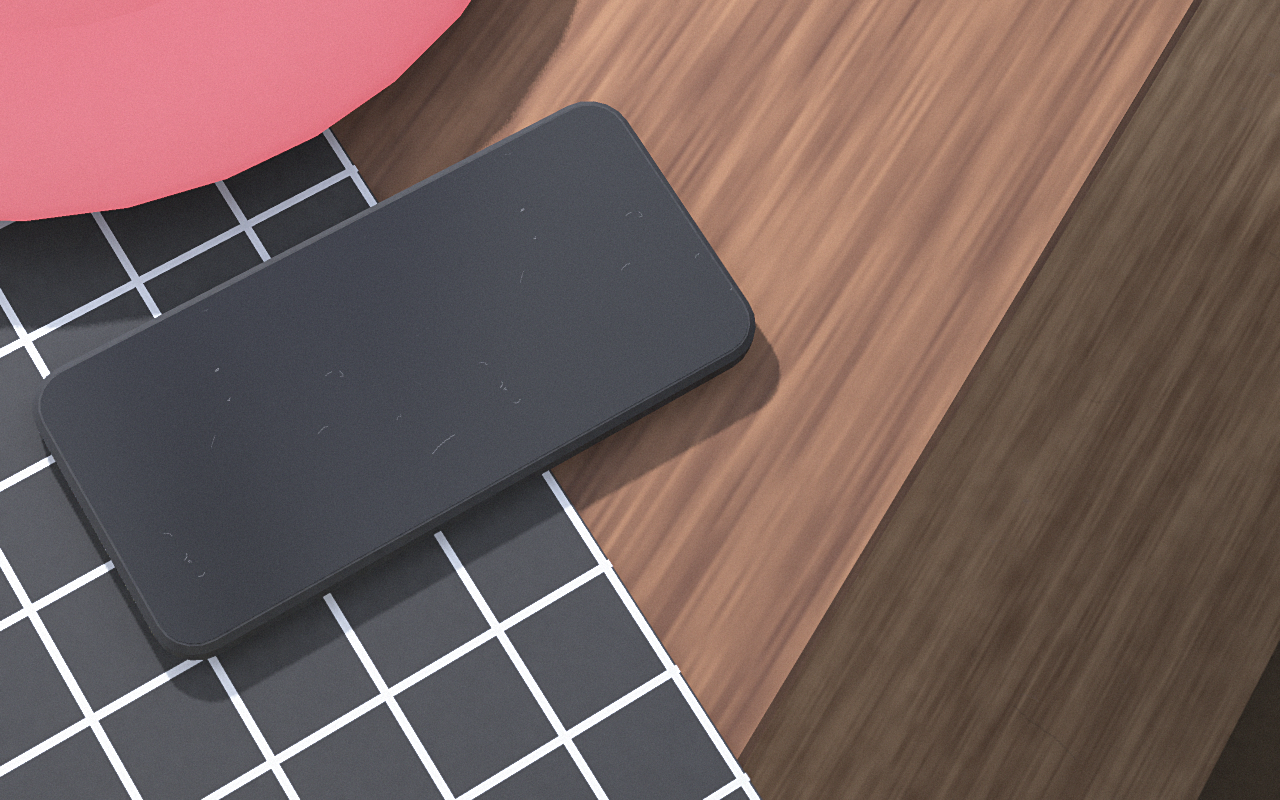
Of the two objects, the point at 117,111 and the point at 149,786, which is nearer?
the point at 149,786

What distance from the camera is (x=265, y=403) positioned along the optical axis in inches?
19.22

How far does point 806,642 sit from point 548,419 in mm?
74

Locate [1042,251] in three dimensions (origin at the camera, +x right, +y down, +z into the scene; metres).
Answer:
(0.094, -0.035, 0.529)

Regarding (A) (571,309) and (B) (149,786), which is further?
(A) (571,309)

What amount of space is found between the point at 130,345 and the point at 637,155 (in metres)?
0.122

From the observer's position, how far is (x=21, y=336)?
0.497m

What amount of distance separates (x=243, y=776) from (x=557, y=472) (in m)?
0.094

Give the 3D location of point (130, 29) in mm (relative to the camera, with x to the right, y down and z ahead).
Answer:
(-117, -85, 518)

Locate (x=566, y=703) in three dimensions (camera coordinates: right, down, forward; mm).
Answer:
(-16, 65, 481)

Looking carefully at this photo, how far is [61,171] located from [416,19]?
86 mm

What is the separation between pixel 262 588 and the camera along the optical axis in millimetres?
474

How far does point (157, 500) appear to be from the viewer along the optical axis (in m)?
0.479

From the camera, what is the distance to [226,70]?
51.0 centimetres

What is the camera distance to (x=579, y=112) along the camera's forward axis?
519mm

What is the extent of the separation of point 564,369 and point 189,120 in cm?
10.1

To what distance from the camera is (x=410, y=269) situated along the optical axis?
0.502m

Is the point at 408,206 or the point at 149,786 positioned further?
the point at 408,206

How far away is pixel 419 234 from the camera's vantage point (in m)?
0.505

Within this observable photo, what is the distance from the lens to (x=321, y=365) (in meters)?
0.492

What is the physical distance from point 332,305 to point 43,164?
2.77 inches
